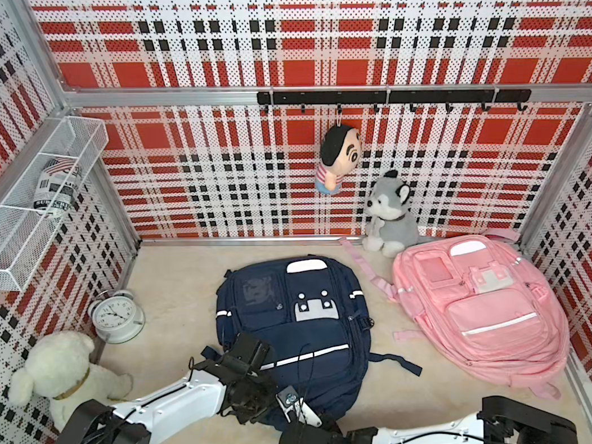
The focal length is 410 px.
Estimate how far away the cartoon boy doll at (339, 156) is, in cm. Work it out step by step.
Edges: (335, 188), (343, 125)
True span ≈ 14.8 cm
Span in pixels = sqrt((343 - 335)^2 + (188 - 125)^2) = 64 px
Depth = focal length * true span / span in pixels = 410 * 14.8 / 64 = 94.8 cm
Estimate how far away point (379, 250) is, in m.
1.20
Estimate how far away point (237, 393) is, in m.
0.65
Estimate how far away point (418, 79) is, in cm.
91.0
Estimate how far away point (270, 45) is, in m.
0.85
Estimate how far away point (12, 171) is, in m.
0.76
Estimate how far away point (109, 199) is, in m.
1.11
